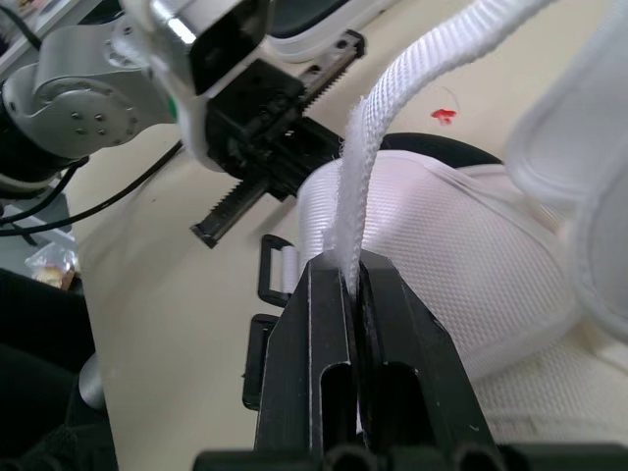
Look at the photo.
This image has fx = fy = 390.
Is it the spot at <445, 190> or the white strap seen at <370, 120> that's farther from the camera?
spot at <445, 190>
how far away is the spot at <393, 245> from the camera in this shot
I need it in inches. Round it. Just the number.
5
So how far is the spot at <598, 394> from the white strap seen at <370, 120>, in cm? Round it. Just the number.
11
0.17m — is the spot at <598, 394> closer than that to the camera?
yes
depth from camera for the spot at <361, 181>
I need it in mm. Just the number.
73
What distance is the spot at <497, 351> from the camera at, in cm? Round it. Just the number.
11
